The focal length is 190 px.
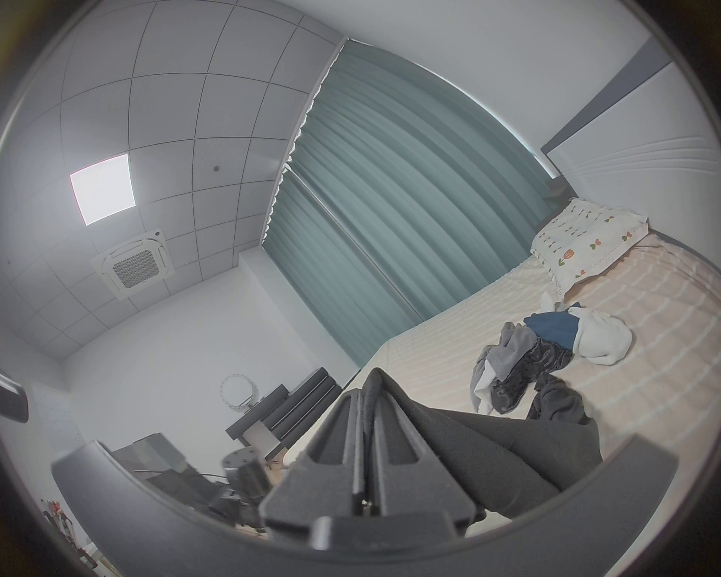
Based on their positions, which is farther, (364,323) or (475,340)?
(364,323)

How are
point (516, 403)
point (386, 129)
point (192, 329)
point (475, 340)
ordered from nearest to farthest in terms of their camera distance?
point (516, 403) → point (475, 340) → point (386, 129) → point (192, 329)

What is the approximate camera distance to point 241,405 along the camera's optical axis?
90.20 inches

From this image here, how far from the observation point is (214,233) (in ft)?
7.50

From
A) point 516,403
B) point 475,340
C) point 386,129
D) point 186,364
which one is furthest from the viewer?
point 186,364

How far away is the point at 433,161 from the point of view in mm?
1346

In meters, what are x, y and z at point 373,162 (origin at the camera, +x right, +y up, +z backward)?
(0.131, 1.174, -1.618)

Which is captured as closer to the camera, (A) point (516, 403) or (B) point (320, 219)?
(A) point (516, 403)

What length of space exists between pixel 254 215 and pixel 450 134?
272.8 cm

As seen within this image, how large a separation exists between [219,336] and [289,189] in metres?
2.44

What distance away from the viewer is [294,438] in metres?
2.12

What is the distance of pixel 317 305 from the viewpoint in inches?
121.45

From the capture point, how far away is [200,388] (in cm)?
210.7

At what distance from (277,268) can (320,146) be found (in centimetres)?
215.9

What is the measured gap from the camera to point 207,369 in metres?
2.28

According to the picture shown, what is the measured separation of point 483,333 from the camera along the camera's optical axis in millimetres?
793

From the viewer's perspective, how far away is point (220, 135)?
1303mm

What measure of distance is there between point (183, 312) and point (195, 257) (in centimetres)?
94.1

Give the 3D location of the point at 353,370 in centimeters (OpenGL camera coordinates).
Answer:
(-10.3, -135.1, -309.4)

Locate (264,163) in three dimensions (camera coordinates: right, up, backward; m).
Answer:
(-1.168, 1.549, -1.996)

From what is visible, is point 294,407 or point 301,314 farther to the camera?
point 301,314

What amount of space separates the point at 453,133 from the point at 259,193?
2.44 metres

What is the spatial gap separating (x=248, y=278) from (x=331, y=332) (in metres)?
1.75
